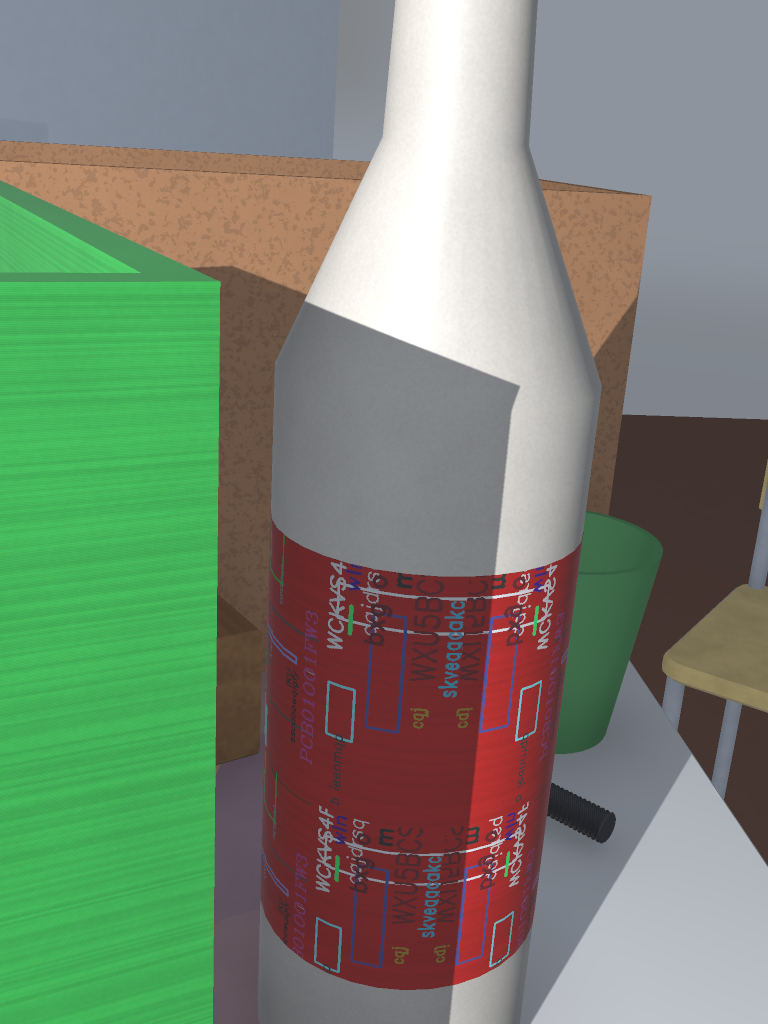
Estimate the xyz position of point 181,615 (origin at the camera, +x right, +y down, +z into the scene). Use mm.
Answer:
(-26, 13, 140)

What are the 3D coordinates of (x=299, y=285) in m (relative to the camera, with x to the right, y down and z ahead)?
(-0.035, -0.093, 0.444)

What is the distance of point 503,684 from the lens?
0.243 m

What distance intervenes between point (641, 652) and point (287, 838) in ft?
8.298

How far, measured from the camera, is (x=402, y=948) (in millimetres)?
261

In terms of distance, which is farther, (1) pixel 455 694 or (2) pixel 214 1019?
(2) pixel 214 1019

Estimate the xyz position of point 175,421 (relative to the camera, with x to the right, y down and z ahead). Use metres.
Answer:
(-0.025, -0.011, 0.132)

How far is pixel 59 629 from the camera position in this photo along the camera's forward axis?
134 mm

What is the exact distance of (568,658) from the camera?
426 millimetres

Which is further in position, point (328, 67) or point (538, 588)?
point (328, 67)

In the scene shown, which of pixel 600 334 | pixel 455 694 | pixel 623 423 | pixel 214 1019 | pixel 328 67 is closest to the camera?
pixel 455 694

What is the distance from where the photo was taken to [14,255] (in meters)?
0.225

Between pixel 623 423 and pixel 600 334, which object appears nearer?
pixel 600 334

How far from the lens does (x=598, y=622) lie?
1.379 ft

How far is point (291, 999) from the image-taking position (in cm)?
28.1

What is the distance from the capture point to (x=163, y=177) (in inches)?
16.47

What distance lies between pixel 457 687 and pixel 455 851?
0.044 m

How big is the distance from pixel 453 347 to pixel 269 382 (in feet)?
0.805

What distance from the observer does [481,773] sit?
0.249 m

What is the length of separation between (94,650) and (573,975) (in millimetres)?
248

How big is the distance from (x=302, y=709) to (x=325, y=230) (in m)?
0.246

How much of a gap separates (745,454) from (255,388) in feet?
14.391

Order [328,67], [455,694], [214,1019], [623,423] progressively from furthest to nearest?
[328,67]
[623,423]
[214,1019]
[455,694]
